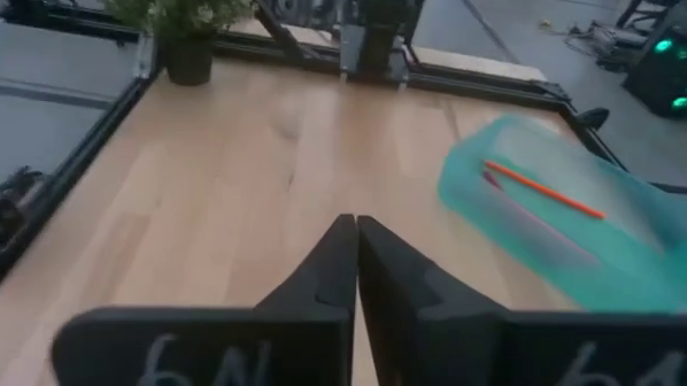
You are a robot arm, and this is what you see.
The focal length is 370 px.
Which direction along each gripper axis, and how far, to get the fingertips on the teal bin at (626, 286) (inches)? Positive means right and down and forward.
(11.0, 6.4, 7.7)
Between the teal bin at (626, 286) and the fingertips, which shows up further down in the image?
the teal bin at (626, 286)
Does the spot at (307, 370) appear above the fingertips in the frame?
no
